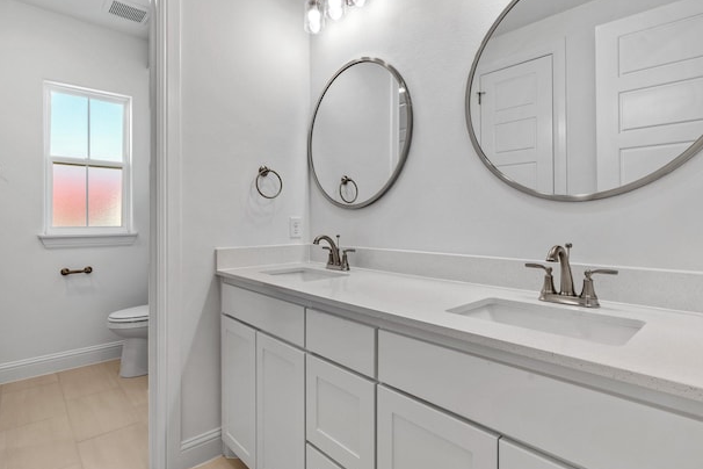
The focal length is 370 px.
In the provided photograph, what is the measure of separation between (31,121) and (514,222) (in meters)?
3.13

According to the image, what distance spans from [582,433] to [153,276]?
5.22ft

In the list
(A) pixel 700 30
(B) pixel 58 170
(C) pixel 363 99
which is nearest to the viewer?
(A) pixel 700 30

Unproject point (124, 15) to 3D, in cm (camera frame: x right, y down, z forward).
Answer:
(-168, -162, 270)

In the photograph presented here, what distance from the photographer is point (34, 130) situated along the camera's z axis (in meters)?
2.53

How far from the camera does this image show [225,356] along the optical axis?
1.66 m

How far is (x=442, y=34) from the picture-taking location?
4.84ft

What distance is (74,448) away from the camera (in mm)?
1748

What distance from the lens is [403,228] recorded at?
64.6 inches

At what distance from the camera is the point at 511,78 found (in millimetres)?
1286

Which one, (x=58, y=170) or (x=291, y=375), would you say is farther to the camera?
(x=58, y=170)

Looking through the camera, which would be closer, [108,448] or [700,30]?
[700,30]

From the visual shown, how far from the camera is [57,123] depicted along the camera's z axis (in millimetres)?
2687

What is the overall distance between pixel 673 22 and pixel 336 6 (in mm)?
1348

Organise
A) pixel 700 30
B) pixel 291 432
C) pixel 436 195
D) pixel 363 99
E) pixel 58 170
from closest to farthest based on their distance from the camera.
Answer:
pixel 700 30, pixel 291 432, pixel 436 195, pixel 363 99, pixel 58 170

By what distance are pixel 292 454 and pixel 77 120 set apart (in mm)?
2913

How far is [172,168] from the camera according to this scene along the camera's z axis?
1574 mm

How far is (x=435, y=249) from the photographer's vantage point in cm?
151

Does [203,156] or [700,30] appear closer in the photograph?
[700,30]

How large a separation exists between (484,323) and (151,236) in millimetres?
1418

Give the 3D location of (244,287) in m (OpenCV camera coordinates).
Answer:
(-0.45, 0.22, 1.54)

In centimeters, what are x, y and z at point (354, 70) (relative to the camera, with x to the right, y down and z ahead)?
(2, -83, 185)

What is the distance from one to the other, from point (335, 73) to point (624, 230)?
1.49 metres
